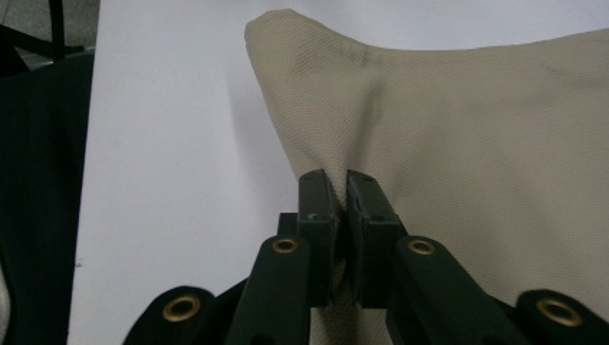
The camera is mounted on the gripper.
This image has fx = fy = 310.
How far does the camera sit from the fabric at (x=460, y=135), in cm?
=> 14.5 cm
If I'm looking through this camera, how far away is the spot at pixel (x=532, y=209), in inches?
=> 4.6 in
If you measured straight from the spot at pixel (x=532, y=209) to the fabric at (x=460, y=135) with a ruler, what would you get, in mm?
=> 44 mm
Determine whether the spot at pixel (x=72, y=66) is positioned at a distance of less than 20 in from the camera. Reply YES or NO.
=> YES
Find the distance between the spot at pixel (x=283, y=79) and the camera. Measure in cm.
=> 12.3 cm
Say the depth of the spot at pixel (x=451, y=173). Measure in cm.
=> 13.0 cm
